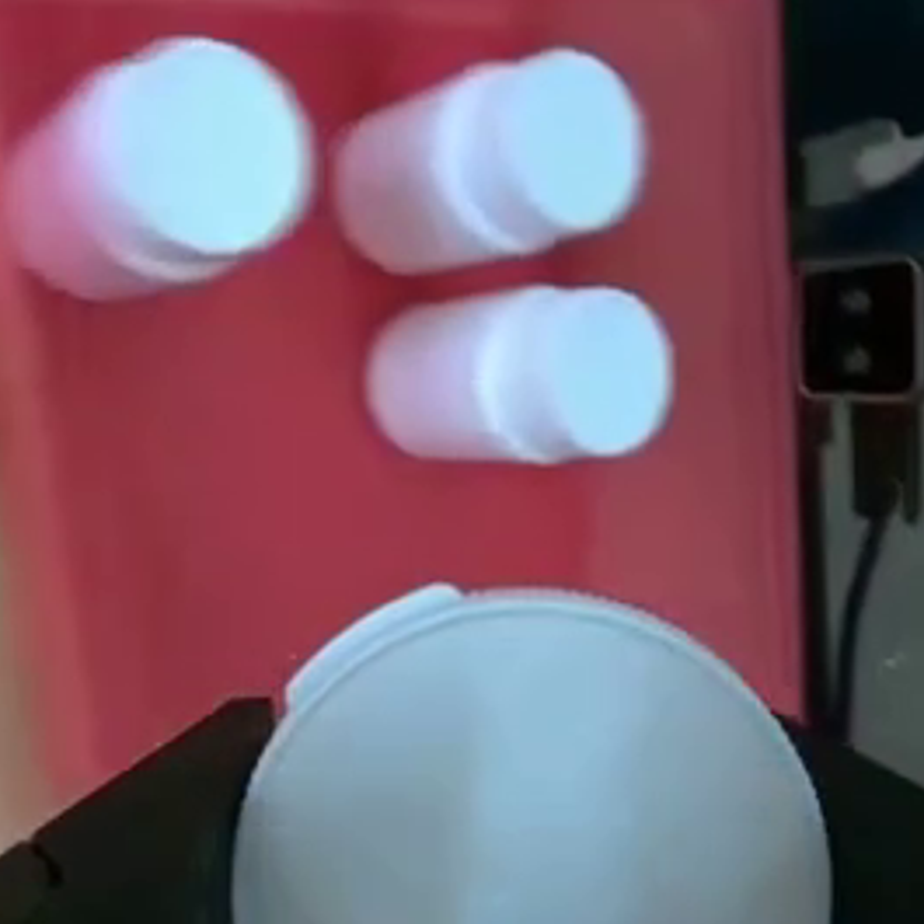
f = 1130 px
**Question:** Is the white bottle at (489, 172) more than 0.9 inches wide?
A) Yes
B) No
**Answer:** A)

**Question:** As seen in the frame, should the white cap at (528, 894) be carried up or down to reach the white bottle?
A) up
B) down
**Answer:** A)

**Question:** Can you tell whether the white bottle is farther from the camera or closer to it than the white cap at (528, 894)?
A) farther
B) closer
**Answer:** A)

